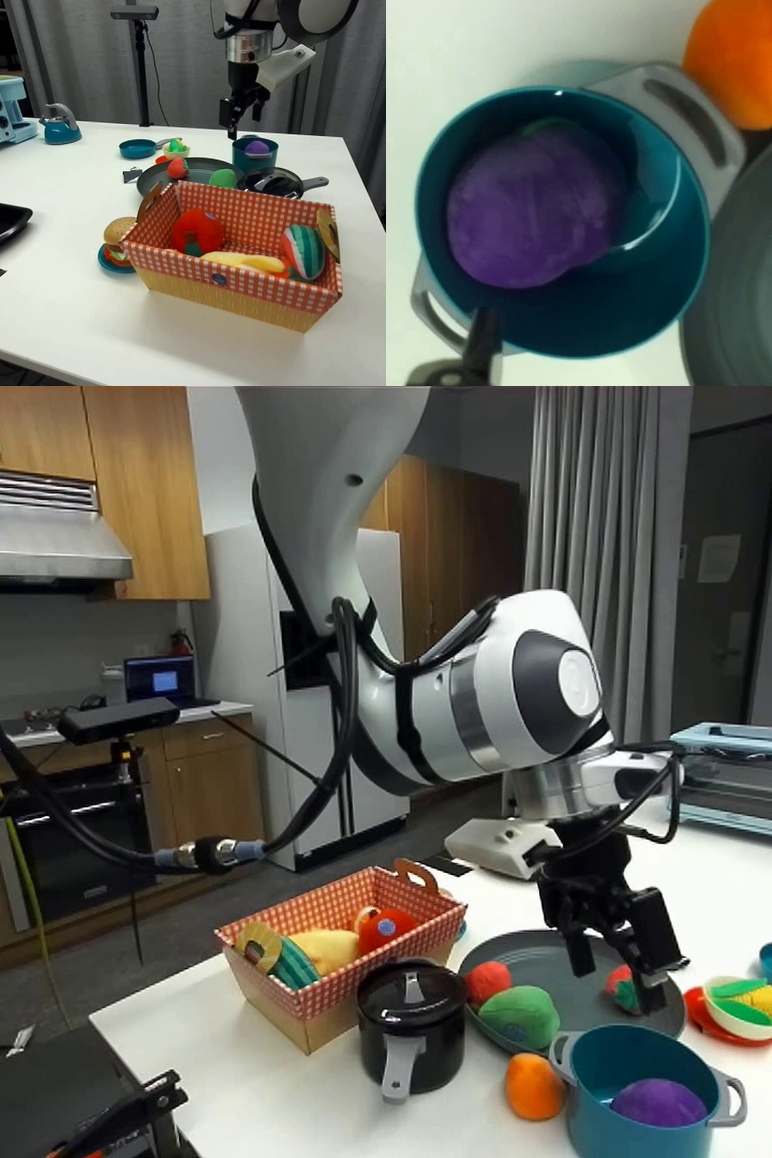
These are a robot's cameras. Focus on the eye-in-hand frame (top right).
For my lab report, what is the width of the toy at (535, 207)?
81 millimeters
